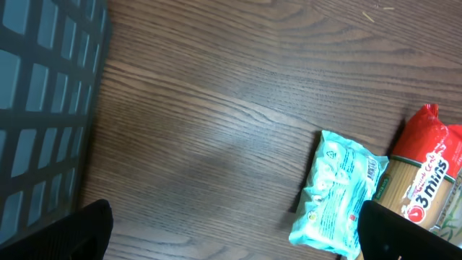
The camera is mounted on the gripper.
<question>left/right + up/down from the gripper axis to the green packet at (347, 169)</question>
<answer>4.9 inches right; 2.9 inches down</answer>
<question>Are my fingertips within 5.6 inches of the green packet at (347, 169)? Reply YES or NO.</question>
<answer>NO</answer>
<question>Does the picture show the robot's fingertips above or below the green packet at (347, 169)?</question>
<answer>below</answer>
